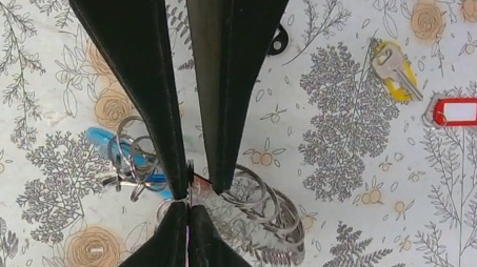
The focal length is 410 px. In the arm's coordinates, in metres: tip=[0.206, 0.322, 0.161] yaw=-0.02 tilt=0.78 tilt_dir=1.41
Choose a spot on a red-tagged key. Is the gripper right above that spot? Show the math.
Red-tagged key: pixel (455, 111)
Where the gripper would land: (162, 166)
Error right in the picture: about 0.232 m
Error up in the picture: about 0.041 m
Picture right, in the arm's axes = (cos(yaw), sin(yaw)) = (cos(-0.02), sin(-0.02)) = (1.000, -0.020)
Picture up, in the arm's axes = (-sin(yaw), cos(yaw)) = (0.020, 1.000)
Move = error right * picture right + error up * picture up = 0.232 * (1.000, -0.020) + 0.041 * (0.020, 1.000) = (0.233, 0.036) m
Target = tip + move = (0.206, 0.322) + (0.233, 0.036) = (0.439, 0.358) m
Length of the move = sqrt(0.233^2 + 0.036^2) = 0.236 m
Lined up (within 0.02 m)? 0.236 >= 0.02, so no
